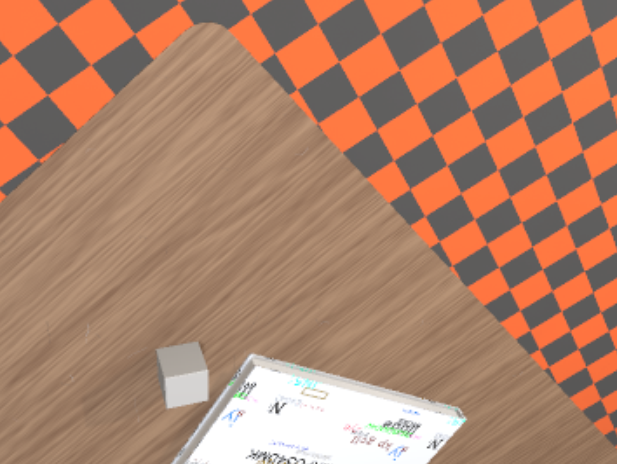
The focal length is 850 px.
Prompt: At what distance from the camera does the block at x=182, y=374 appear? [centimetres]
Response: 37.5

Prompt: What distance separates point x=323, y=192 from the camera? [centimetres]
Response: 36.7

Prompt: Checking: how far is point x=101, y=20 from my camera right now? [centimetres]
Response: 28.9

